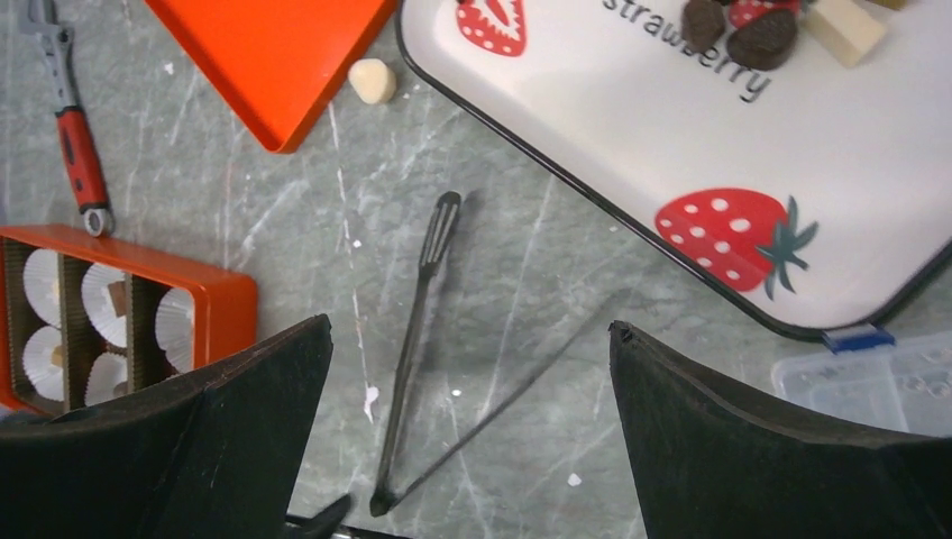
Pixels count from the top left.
**How deep is the chocolate seen at 695,34 relative to the fingertips, in the gripper's pointing direction?
(a) 14 inches
(b) 8 inches
(c) 4 inches
(d) 3 inches**
b

**If the gripper moves 9 inches in the direction it points, is it still short of the white strawberry-print tray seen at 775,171, or not?
(a) Yes
(b) No**
b

**Relative to the gripper, how far over to the left or right is the chocolate seen at 695,34?
(a) 5 inches right
(b) 5 inches left**
a

**To get my fingers lined up with the white strawberry-print tray, which way and how far do I move sideways?
(a) 7 inches right
(b) 7 inches left**
a

